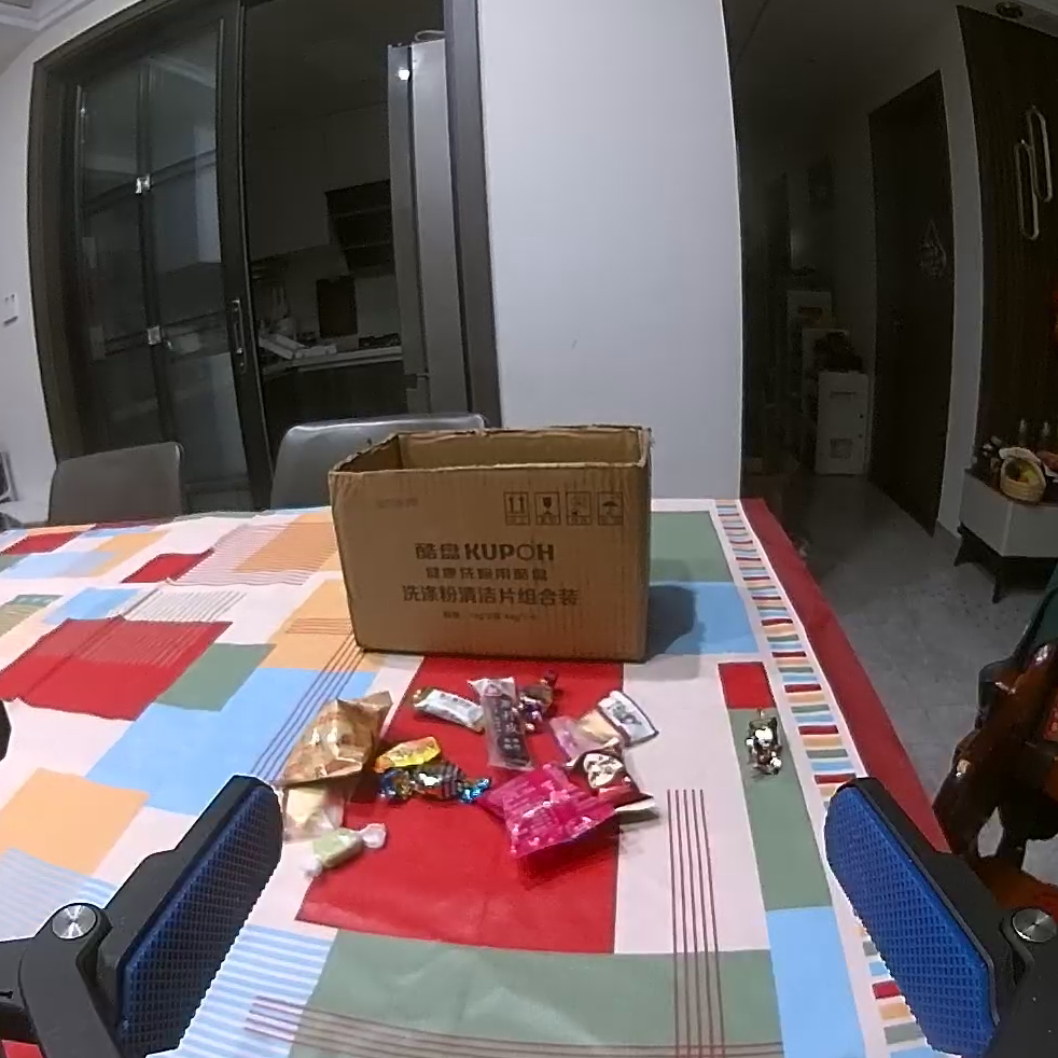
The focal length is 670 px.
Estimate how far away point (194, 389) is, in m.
1.755
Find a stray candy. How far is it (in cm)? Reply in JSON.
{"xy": [343, 845], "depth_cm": 32.0}
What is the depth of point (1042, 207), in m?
1.691
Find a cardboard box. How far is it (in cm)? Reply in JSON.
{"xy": [499, 543], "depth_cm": 46.3}
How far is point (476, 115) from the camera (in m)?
1.289
